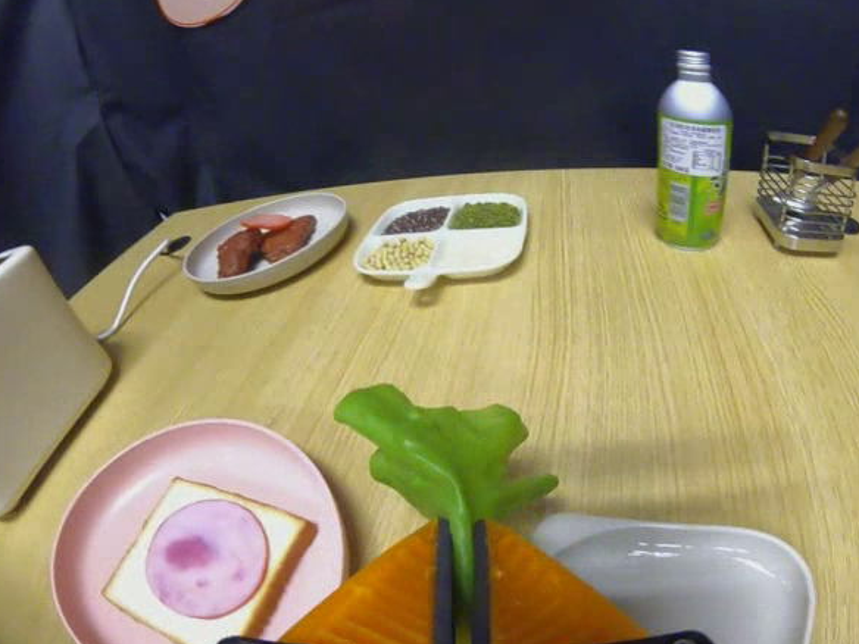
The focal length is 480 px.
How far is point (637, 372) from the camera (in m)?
0.287
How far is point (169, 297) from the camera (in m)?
0.483
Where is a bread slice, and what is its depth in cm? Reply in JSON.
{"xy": [291, 532], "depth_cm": 19.6}
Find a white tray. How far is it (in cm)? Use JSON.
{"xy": [474, 253], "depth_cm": 41.1}
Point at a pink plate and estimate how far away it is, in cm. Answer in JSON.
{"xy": [233, 455], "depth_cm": 26.1}
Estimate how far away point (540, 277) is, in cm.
38.4
